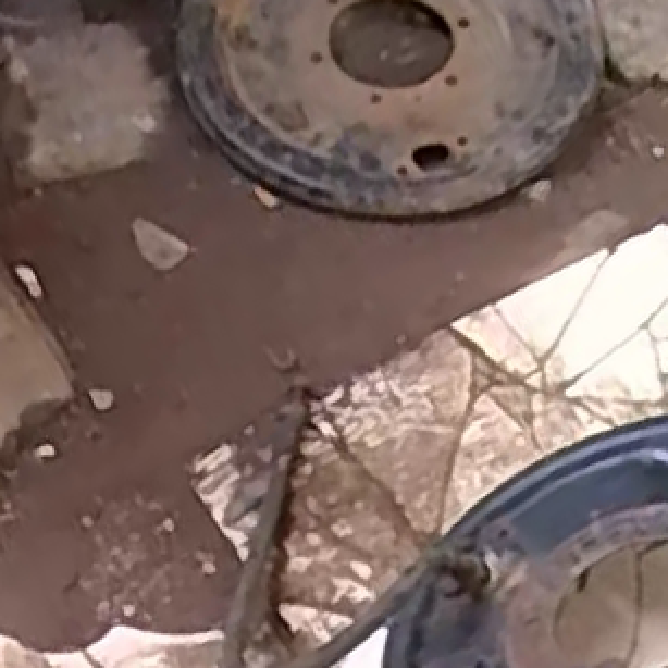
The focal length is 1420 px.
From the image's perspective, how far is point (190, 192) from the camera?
1.003 m

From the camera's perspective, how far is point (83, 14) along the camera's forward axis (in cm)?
109.1

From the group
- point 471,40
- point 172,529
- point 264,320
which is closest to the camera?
point 172,529

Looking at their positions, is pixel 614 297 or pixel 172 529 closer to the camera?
pixel 172 529

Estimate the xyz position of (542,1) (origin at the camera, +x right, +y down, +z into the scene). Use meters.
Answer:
(0.153, -0.243, 1.064)

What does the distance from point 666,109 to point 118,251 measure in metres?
0.400

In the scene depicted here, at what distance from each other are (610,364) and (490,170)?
17.1 cm

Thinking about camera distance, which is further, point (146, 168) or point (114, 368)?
point (146, 168)

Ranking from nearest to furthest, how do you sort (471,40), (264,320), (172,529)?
(172,529), (264,320), (471,40)

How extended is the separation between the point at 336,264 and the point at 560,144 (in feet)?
0.596

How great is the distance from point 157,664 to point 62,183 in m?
0.375

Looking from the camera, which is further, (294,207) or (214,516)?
(294,207)

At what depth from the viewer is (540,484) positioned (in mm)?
809

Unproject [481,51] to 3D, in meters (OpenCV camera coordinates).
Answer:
(0.107, -0.204, 1.048)

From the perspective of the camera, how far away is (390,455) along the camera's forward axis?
2.857 feet

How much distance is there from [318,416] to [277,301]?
101mm

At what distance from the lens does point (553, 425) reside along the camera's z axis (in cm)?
88.3

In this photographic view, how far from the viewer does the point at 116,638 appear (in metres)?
0.793

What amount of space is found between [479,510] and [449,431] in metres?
0.080

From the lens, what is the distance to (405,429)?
87.9 centimetres

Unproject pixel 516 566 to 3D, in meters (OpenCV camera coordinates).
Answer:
(0.098, 0.125, 0.756)

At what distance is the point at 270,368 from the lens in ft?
2.973

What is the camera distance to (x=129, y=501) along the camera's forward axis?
0.851 metres
